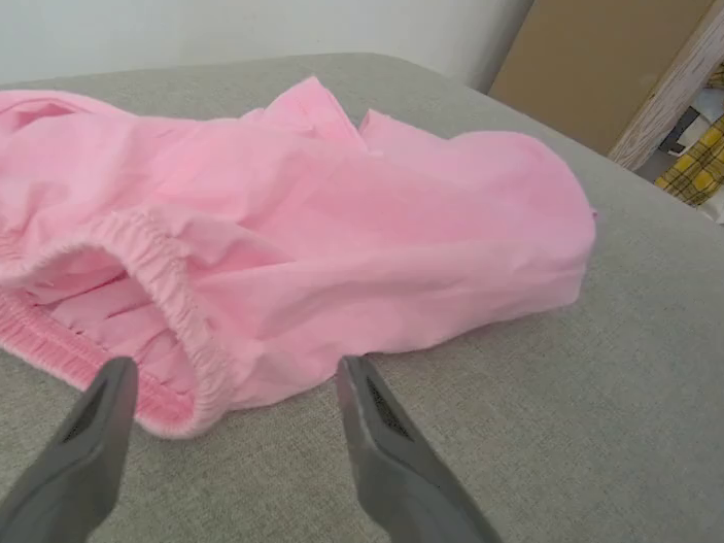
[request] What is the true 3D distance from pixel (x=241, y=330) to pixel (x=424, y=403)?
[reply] 8.0 cm
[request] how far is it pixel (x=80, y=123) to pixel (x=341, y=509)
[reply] 17.0 cm
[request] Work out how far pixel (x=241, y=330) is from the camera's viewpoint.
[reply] 15.5 cm
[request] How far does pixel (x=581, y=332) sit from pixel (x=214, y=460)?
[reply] 19.5 cm
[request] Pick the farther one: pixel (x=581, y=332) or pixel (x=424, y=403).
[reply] pixel (x=581, y=332)
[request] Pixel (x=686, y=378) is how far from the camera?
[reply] 28.0 cm
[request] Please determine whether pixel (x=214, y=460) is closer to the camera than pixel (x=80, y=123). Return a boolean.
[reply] true
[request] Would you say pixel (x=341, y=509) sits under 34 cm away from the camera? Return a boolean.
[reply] true
